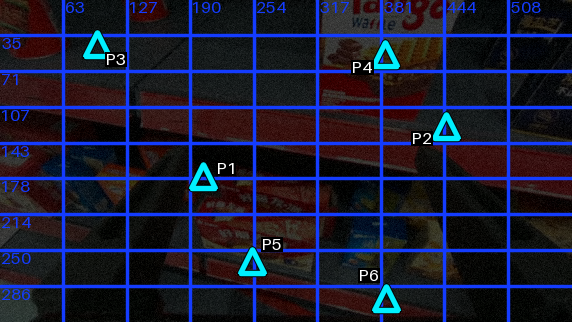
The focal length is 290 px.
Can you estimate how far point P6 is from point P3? 67.5 centimeters.
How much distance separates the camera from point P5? 61.3 centimeters.
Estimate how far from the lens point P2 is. 28.7 centimeters.
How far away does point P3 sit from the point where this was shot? 38.9 centimeters.
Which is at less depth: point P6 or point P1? Point P6.
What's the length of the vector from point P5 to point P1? 26.5 centimeters.
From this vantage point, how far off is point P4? 24.4 centimeters.
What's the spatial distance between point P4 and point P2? 10.3 centimeters.
